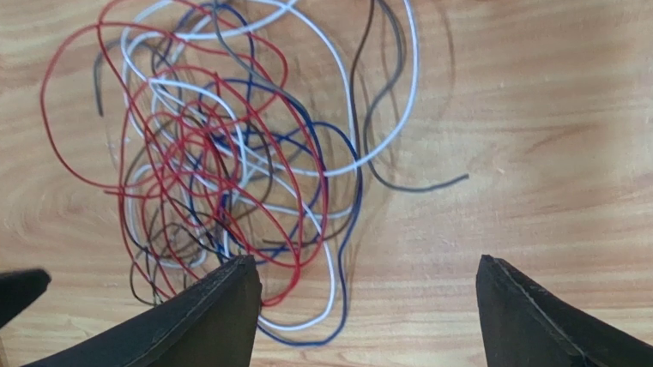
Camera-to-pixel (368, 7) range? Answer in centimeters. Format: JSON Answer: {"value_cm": 26.3}
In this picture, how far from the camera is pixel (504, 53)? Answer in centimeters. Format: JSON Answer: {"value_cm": 23.9}
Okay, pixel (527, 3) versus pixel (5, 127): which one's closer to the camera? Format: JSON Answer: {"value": "pixel (527, 3)"}
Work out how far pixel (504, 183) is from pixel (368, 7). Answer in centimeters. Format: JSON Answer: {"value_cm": 10.4}
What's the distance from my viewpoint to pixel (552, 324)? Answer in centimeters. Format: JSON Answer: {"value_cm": 9.0}
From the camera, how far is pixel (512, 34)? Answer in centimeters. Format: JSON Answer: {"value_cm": 23.6}
